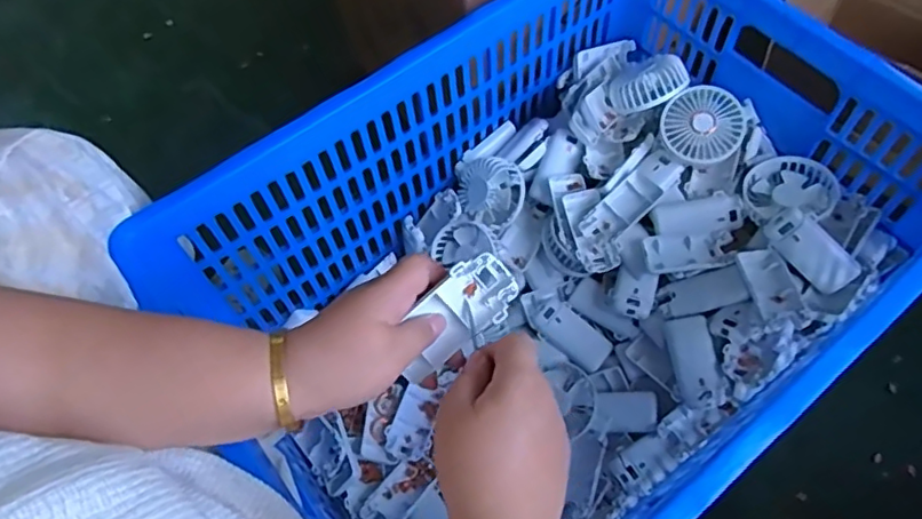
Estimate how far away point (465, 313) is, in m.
0.416
